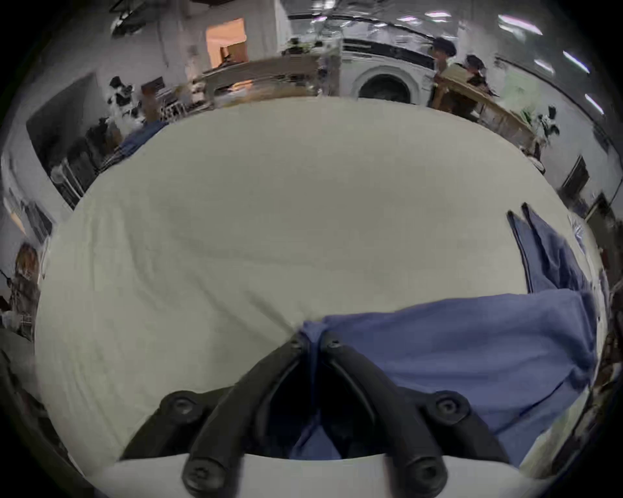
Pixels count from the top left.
Which is nearer to the camera, would you say: the spot at pixel (357, 111) or the spot at pixel (315, 154)? The spot at pixel (315, 154)
I want the one farther from the camera, the spot at pixel (392, 107) or the spot at pixel (441, 139). The spot at pixel (392, 107)
Estimate depth: the spot at pixel (257, 186). Round it. Don't use digits. Twenty-one centimetres
